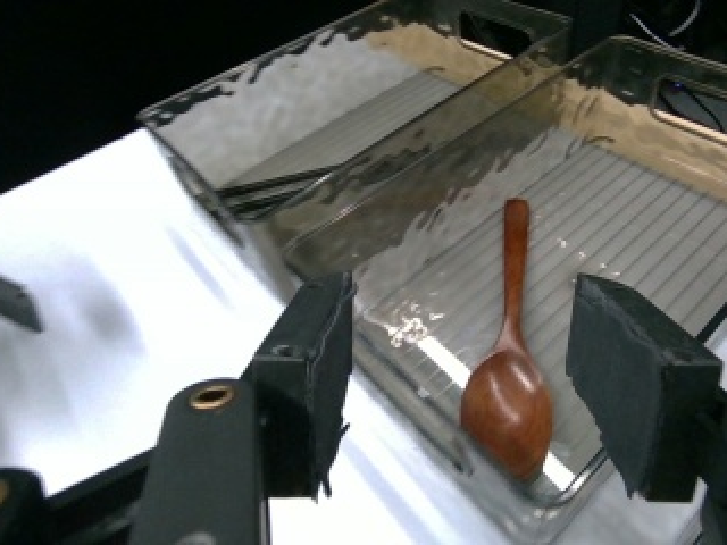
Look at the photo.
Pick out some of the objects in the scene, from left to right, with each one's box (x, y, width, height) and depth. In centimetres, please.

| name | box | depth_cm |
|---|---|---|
| clear plastic bin | [139, 0, 431, 238] | 39.0 |
| brown wooden spoon | [461, 200, 91, 281] | 21.9 |

